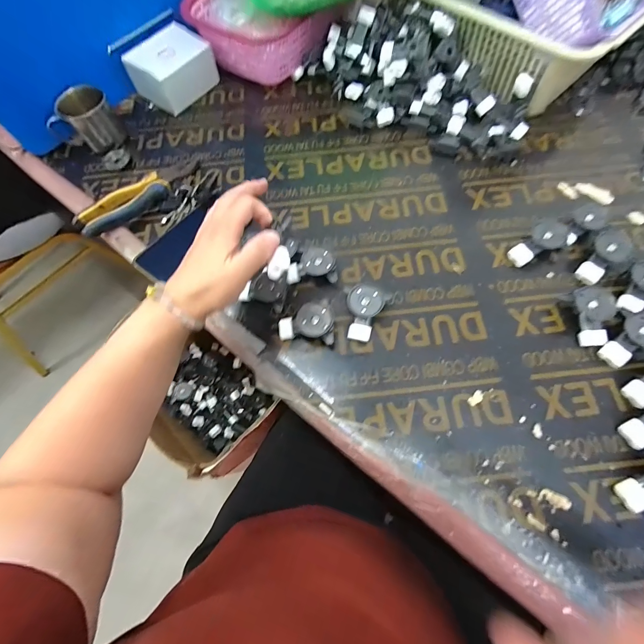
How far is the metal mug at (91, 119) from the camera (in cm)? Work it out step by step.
Edges: (55, 100), (126, 138)
True size ~ 13.1 cm
Size in the image = sqrt((126 - 55)**2 + (138 - 100)**2) = 81 px
Focal length ~ 320 px
Distance from the camera = focal length * true size / size in the image = 320 * 13.1 / 81 = 51.8 cm
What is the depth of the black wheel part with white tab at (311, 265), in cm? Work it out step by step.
Edges: (286, 273), (336, 273)
True size ~ 6.6 cm
Size in the image = 336 - 286 = 50 px
Distance from the camera = focal length * true size / size in the image = 320 * 6.6 / 50 = 42.2 cm
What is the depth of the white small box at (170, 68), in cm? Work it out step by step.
Edges: (137, 93), (210, 45)
True size ~ 15.5 cm
Size in the image = sqrt((210 - 137)**2 + (93 - 45)**2) = 87 px
Distance from the camera = focal length * true size / size in the image = 320 * 15.5 / 87 = 57.0 cm
